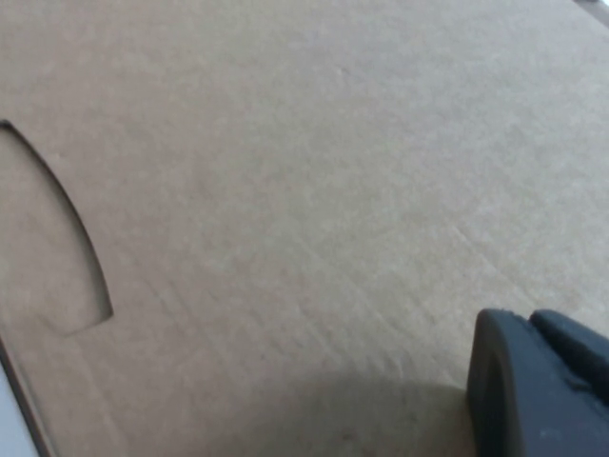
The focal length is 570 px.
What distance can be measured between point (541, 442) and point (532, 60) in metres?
0.163

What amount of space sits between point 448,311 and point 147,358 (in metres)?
0.068

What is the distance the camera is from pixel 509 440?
74 mm

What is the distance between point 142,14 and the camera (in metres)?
0.192

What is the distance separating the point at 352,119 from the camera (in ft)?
0.561

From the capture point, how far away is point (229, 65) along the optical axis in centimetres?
18.0

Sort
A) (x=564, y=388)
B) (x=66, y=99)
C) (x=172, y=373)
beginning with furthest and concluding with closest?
(x=66, y=99) > (x=172, y=373) > (x=564, y=388)

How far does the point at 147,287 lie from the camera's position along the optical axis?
0.131 m

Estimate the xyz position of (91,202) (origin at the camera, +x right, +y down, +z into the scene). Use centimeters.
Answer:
(-5.1, -0.8, 14.3)

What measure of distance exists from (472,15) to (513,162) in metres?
0.075

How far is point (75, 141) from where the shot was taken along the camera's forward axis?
6.10 inches

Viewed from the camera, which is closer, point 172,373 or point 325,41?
point 172,373

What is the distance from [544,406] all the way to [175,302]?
7.9 cm

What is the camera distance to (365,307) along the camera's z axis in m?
0.133

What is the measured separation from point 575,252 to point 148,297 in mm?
106

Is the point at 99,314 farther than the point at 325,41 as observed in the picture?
No

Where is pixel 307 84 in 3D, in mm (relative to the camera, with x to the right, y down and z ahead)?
(3, -47, 179)

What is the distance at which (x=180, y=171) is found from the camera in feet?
0.498

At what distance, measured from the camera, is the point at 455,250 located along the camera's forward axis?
14.5cm

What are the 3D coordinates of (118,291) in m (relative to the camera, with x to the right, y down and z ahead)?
(-0.040, 0.012, 0.129)

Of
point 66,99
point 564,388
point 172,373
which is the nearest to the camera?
point 564,388

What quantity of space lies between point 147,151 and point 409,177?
7.1 cm
